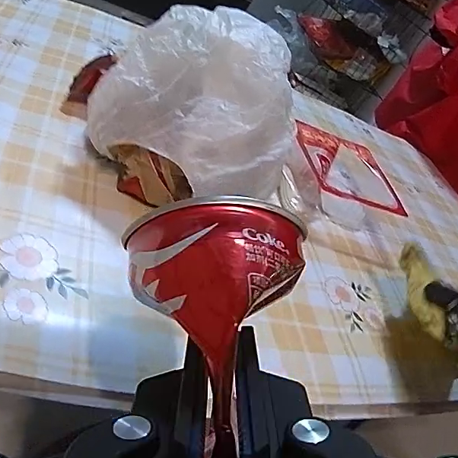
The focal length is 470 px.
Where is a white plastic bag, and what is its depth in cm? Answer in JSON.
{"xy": [198, 90], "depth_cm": 34.4}
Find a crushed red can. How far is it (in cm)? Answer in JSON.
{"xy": [206, 262], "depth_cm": 11.6}
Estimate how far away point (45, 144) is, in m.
0.363
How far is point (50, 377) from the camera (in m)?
0.226
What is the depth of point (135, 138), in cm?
33.2
